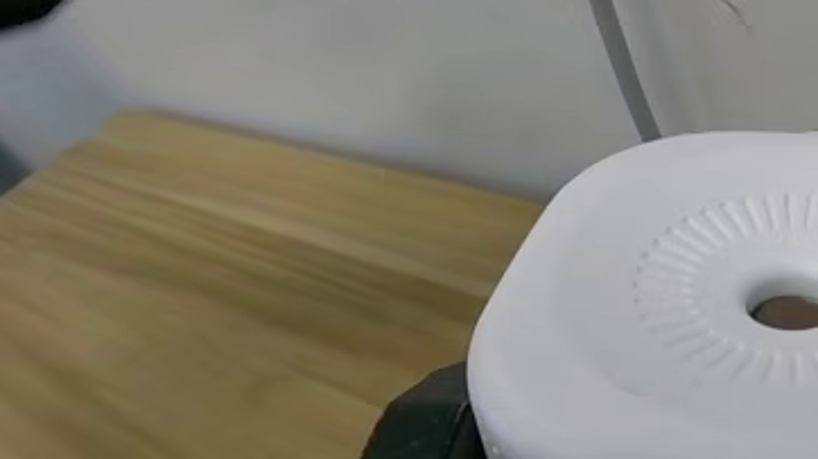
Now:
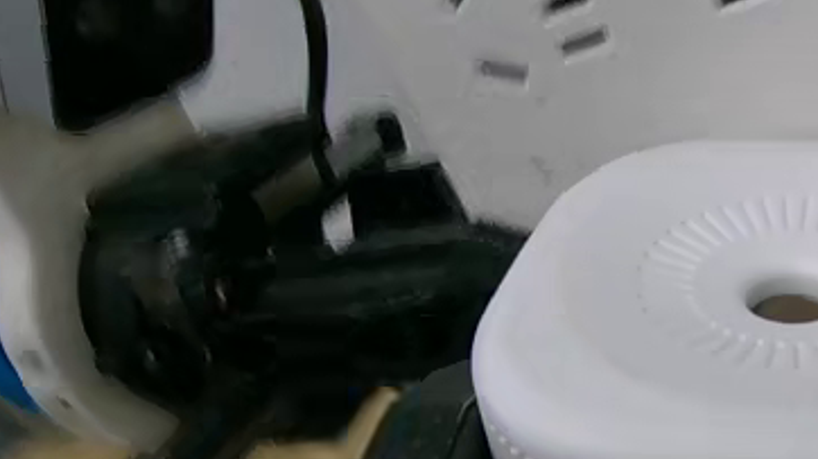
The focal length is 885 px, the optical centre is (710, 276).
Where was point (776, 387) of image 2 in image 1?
moved
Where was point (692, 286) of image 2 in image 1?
moved
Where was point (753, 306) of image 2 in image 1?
moved
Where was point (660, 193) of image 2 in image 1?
moved
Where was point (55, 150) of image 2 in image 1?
out of view
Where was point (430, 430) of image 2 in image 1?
on the gripper
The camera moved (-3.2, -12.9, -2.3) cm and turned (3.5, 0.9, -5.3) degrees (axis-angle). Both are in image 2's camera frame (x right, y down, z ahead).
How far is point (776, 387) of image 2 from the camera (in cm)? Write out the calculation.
In image 1: it moved, so can't triangulate
Estimated depth ≈ 7.0 cm
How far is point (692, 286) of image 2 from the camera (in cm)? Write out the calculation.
In image 1: it moved, so can't triangulate
Estimated depth ≈ 8.4 cm
